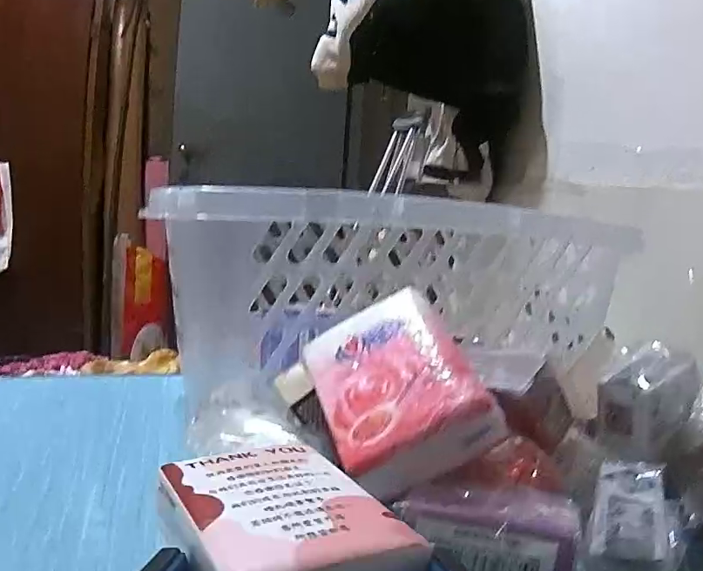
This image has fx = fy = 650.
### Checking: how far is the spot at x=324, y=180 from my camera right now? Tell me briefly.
From the viewpoint of this photo, the spot at x=324, y=180 is 280.3 cm away.

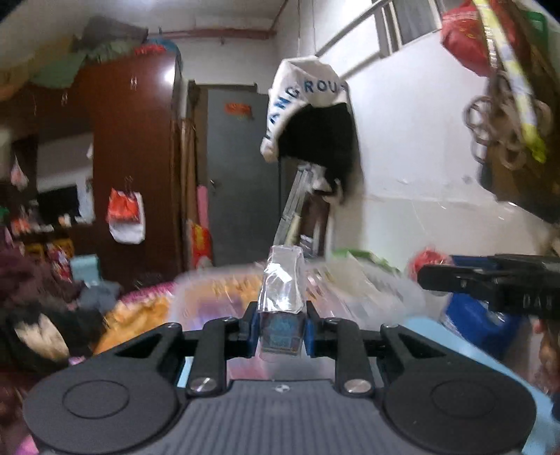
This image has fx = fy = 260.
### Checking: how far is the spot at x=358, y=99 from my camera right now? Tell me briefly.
From the viewpoint of this photo, the spot at x=358, y=99 is 116.8 cm away.

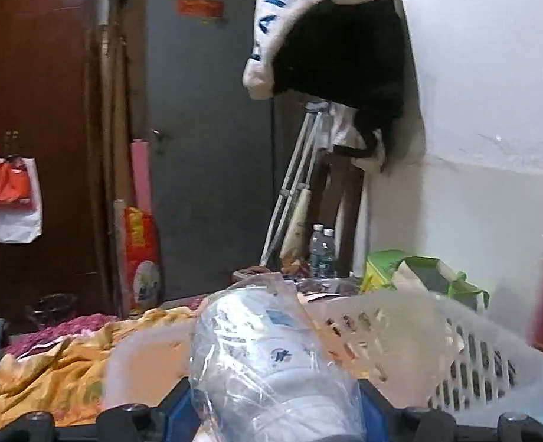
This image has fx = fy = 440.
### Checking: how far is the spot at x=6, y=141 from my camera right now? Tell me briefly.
From the viewpoint of this photo, the spot at x=6, y=141 is 191.8 cm away.

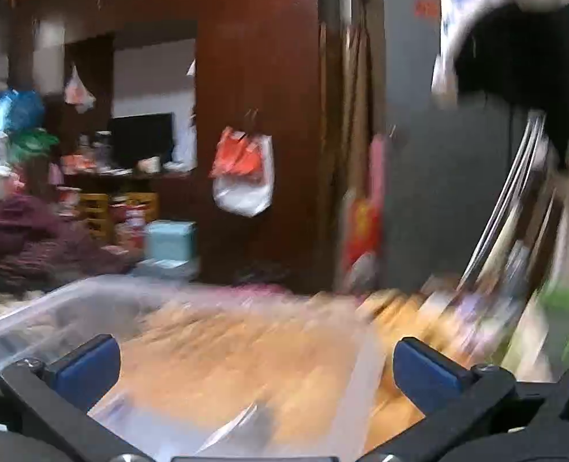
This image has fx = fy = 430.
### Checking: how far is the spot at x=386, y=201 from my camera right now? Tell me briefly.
From the viewpoint of this photo, the spot at x=386, y=201 is 250.0 cm away.

